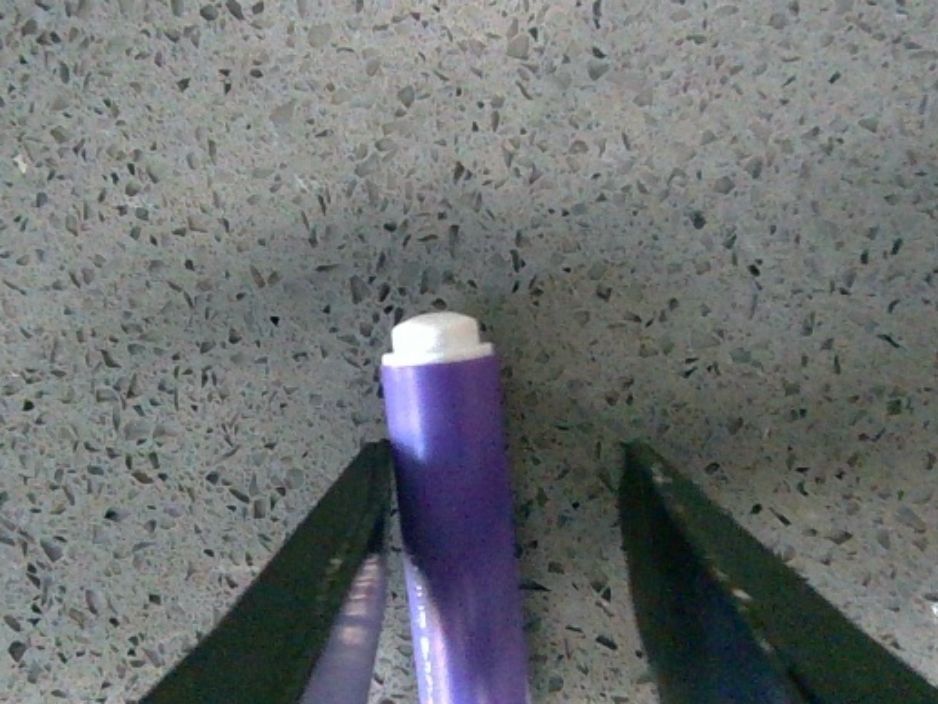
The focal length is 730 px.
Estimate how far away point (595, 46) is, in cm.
10.2
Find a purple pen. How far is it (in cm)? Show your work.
Location: (442, 388)
Opposite edges: (404, 538), (513, 526)
Size in the image = sqrt((513 - 404)^2 + (538 - 526)^2) = 110 px
True size ≈ 1.4 cm
Depth = focal length * true size / size in the image = 730 * 1.4 / 110 = 9.3 cm
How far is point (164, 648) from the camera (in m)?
0.107
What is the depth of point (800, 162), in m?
0.100
